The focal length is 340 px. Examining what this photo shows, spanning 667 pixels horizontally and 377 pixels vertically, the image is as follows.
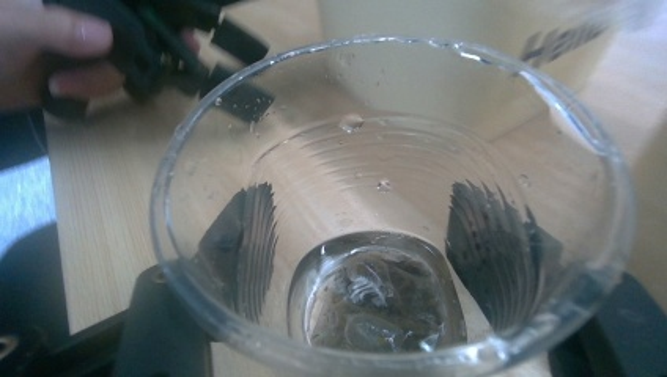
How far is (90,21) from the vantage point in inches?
6.86

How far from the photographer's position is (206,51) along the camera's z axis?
309 millimetres

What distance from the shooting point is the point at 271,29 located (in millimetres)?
337

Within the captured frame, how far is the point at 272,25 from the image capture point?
343 mm

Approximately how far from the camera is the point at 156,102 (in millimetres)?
282

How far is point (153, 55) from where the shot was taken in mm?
185

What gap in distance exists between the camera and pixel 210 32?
0.248m

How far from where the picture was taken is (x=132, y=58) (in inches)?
7.25

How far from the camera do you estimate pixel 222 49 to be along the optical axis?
264mm
